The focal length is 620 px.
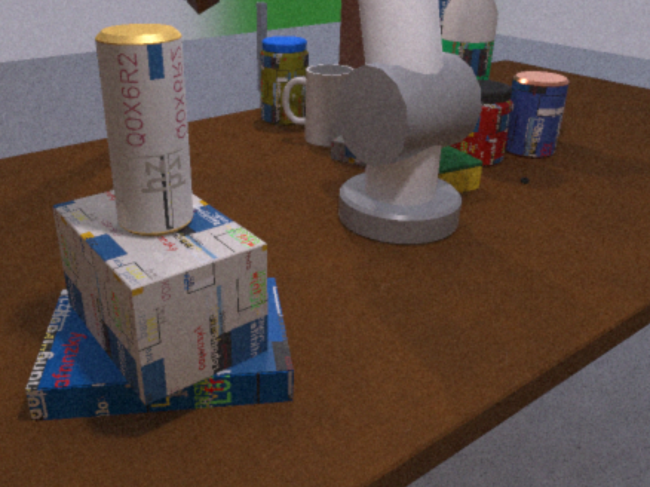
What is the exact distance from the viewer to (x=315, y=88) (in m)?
0.907

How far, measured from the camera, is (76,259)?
1.455 ft

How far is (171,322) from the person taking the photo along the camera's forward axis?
1.281ft

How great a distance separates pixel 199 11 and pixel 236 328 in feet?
2.118

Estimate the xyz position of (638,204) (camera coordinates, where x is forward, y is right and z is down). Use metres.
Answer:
(0.786, 0.377, -0.048)

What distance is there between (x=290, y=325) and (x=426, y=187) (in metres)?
0.235

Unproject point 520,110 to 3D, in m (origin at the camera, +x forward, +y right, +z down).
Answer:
(0.892, 0.272, -0.187)

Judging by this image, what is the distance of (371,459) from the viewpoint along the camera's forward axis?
0.413 metres

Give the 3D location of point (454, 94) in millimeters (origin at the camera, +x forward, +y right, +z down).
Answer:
(633, 129, -150)

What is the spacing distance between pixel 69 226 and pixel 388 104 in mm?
324

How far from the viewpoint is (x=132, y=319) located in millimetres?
375

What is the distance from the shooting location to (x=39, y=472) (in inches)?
15.22

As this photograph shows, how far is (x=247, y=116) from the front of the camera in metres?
1.067

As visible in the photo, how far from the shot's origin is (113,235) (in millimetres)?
419

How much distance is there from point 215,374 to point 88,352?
9.9cm

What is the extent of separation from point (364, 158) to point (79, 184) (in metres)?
0.382

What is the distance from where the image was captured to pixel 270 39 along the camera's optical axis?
992 millimetres
